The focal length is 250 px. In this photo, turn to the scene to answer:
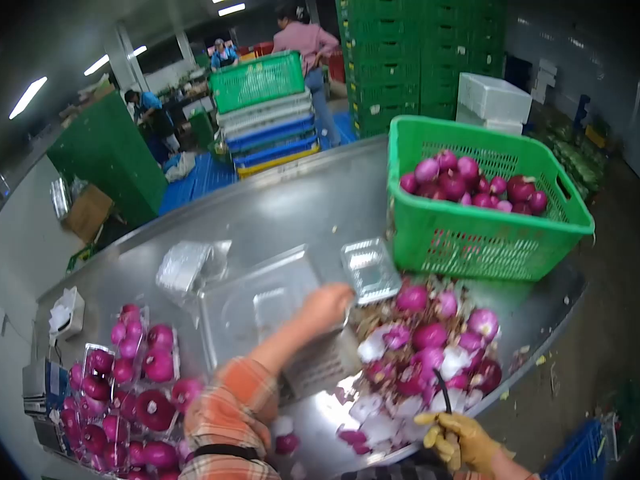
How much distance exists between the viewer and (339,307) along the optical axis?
0.406m

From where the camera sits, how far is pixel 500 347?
46.8 centimetres

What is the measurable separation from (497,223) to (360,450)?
58.7 centimetres

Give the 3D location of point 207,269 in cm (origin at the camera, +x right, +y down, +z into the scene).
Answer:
(-34.8, 8.8, 69.8)

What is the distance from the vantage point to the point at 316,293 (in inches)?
16.18

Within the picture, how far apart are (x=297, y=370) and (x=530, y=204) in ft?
2.713

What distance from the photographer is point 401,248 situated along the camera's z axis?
24.11 inches

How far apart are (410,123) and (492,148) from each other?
0.329 meters

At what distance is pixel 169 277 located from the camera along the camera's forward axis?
0.620 metres

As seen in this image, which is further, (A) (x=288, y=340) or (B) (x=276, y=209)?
(B) (x=276, y=209)

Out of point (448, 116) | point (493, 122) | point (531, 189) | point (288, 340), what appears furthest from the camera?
point (448, 116)

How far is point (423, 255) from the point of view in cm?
58.6

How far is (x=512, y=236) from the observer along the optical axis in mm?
447

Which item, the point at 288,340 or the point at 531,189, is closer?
the point at 288,340

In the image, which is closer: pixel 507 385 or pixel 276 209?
pixel 507 385

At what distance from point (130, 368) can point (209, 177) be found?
2285mm

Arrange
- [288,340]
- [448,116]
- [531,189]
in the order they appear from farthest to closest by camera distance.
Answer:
[448,116] → [531,189] → [288,340]

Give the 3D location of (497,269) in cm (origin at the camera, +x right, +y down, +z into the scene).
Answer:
(49.3, 7.8, 54.8)

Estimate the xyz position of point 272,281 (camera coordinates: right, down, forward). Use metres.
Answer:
(-0.117, 0.101, 0.595)

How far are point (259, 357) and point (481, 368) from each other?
1.564 feet

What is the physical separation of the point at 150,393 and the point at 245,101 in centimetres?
144.6

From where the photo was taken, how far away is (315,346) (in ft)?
1.634

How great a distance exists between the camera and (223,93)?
1.184m
